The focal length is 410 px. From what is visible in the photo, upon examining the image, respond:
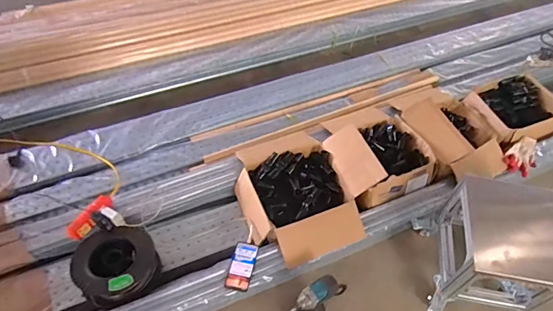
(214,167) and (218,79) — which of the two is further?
(218,79)

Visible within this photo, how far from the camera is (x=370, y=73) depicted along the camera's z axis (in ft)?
6.471

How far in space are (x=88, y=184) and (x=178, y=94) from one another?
1.946 feet

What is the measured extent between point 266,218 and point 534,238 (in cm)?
120.1

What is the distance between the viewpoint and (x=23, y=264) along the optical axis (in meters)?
1.312

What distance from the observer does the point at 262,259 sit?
132.8cm

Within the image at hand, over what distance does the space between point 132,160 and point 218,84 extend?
1.871 ft

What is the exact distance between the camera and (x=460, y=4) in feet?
7.733

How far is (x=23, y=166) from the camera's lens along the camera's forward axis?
155.0 centimetres

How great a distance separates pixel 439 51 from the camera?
2091mm

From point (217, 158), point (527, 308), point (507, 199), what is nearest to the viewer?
point (527, 308)

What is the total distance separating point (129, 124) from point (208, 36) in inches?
23.78

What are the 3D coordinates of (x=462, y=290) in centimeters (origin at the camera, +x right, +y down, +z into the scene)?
(60.7, 43.9, 128.1)

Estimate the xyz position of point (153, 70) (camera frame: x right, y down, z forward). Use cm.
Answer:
(-55.2, -38.1, 189.2)

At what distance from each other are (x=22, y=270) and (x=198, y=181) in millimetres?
609

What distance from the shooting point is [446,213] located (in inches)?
56.68

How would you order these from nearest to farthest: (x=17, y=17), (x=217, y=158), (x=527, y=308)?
(x=527, y=308) < (x=217, y=158) < (x=17, y=17)

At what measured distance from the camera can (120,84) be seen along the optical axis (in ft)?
6.135

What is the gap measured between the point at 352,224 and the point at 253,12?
1.320 metres

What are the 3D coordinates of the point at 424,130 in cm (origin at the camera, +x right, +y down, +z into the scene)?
(59.9, -10.1, 162.8)

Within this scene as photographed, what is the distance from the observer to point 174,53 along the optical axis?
1.955m

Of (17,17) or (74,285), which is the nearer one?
(74,285)
